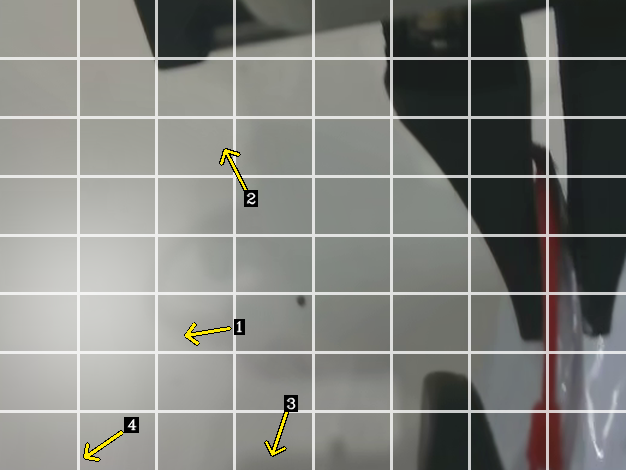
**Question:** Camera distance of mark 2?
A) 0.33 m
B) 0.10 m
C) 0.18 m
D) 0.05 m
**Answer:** A

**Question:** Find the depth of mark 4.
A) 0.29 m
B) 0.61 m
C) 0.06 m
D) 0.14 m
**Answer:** A

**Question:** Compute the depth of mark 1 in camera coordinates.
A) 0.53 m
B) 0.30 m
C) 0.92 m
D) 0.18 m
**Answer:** B

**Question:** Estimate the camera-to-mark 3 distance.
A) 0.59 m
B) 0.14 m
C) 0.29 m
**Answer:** C

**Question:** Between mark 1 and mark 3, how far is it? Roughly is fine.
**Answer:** 0.06 m

